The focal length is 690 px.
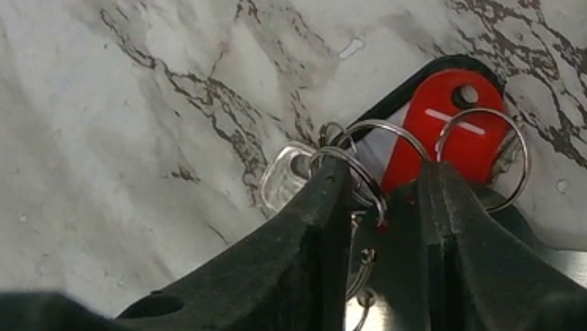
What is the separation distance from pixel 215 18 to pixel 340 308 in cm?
8.5

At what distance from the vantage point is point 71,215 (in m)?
0.204

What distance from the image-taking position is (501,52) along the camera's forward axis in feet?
0.491

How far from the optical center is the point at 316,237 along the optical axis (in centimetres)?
10.3

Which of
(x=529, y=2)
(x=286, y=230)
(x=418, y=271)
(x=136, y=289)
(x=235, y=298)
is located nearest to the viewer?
(x=235, y=298)

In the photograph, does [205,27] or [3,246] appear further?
[3,246]

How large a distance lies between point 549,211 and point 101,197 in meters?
0.119

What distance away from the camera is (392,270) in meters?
0.169

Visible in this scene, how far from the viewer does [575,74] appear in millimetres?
144

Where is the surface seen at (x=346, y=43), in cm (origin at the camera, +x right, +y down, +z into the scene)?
(1.3, -2.9, 16.4)

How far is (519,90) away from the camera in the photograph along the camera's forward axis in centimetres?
15.0

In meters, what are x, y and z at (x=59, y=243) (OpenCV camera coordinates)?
(-0.063, 0.021, 0.208)

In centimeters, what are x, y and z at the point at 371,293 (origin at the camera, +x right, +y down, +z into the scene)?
(2.0, 3.1, 17.2)

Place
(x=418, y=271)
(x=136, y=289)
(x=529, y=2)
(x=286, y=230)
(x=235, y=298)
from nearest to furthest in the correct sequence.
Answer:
(x=235, y=298)
(x=286, y=230)
(x=529, y=2)
(x=418, y=271)
(x=136, y=289)

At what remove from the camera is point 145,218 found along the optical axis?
195mm

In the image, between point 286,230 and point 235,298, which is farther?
point 286,230

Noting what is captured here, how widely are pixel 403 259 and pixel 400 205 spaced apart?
13 millimetres

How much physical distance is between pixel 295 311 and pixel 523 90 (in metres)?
0.090

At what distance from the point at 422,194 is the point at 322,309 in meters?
0.051

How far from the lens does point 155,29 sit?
7.20 inches

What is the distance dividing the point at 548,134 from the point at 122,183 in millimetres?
113

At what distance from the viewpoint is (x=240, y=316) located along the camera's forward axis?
0.234 ft
